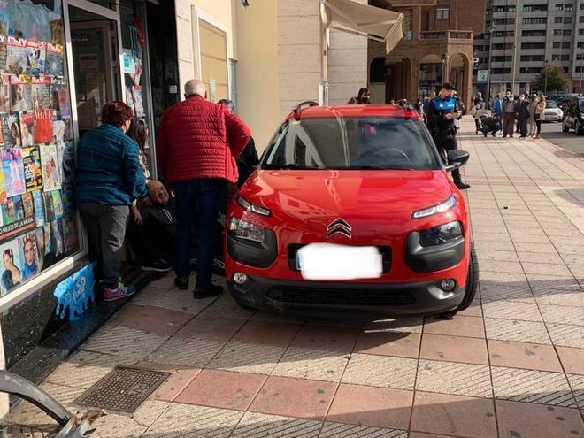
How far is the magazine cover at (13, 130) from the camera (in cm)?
389.3
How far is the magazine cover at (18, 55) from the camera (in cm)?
392.4
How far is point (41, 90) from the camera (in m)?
4.230
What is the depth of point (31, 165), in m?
4.094
